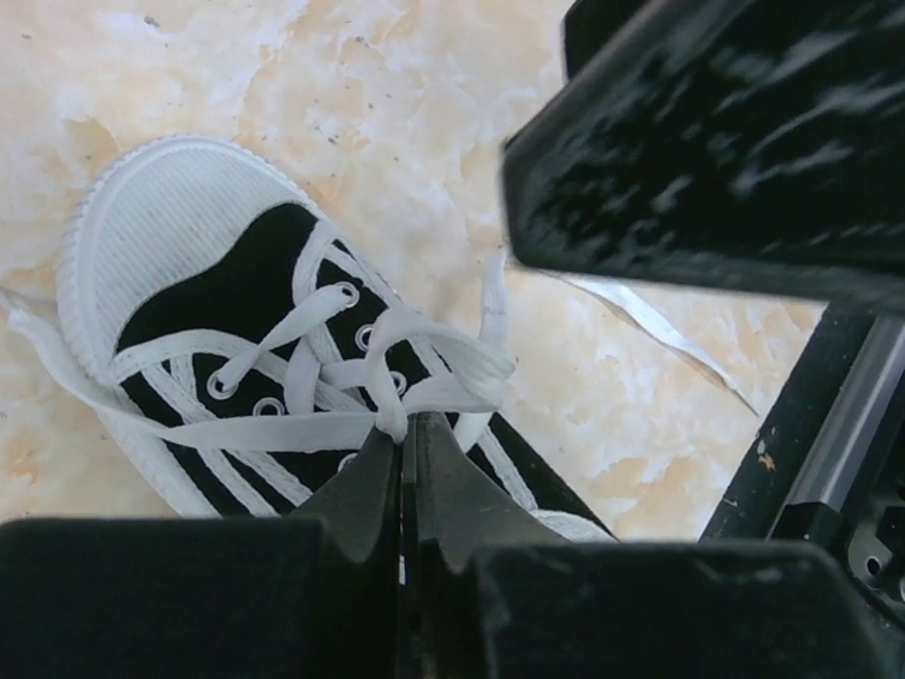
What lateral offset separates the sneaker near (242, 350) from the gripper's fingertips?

0.047m to the left.

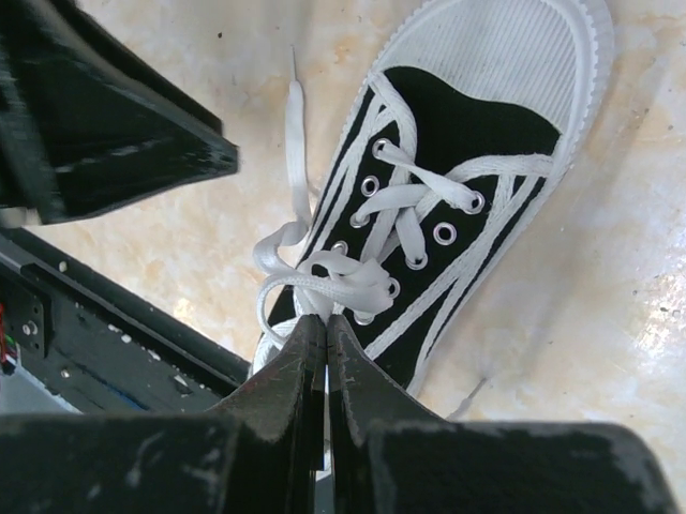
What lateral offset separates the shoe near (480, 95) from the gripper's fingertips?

0.056m to the right.

